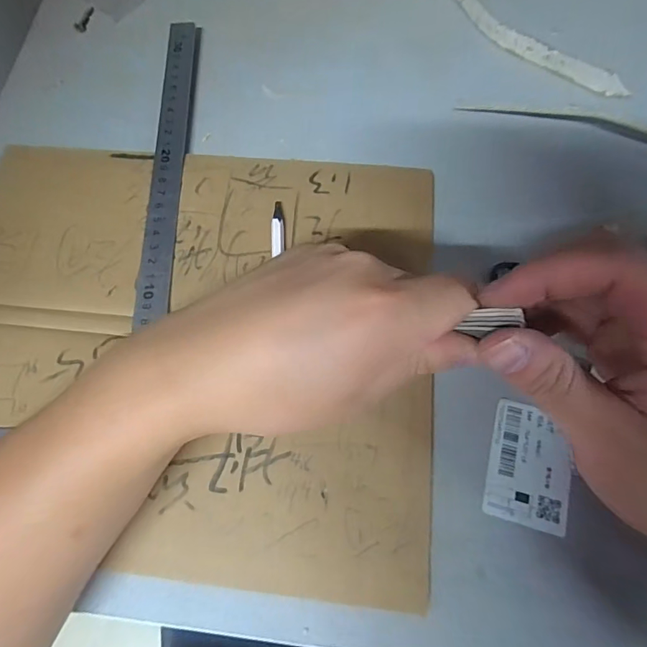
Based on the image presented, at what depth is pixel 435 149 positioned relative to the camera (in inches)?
12.15

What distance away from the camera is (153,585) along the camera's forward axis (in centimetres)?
22.3

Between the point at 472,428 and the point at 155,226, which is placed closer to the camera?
the point at 472,428

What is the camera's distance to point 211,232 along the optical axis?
28.3cm

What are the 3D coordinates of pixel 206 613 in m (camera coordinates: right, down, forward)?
(-0.057, 0.140, 0.221)

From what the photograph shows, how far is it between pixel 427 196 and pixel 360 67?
126 mm

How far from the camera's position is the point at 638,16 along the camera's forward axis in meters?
0.358

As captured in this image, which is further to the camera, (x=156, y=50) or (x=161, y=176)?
(x=156, y=50)

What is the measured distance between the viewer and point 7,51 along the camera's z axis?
1.084 feet

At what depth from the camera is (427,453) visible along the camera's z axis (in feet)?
0.792

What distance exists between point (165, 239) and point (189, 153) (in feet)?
0.227

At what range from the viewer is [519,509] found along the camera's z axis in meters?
0.236

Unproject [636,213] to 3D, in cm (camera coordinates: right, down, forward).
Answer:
(19.8, -7.0, 29.5)

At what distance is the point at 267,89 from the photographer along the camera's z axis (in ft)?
1.083

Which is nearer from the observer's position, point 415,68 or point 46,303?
point 46,303

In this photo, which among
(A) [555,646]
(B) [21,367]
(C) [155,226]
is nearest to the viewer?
(A) [555,646]

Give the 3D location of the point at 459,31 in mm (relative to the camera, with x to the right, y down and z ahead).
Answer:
(104, -224, 344)

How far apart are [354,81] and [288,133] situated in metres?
0.067

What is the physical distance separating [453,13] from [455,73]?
6.3 cm

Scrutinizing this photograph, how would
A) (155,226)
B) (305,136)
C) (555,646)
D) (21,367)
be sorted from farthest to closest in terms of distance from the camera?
(305,136), (155,226), (21,367), (555,646)

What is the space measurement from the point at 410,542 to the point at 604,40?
0.385m

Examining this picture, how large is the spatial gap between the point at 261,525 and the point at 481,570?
0.109m

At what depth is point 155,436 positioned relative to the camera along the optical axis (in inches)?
6.42
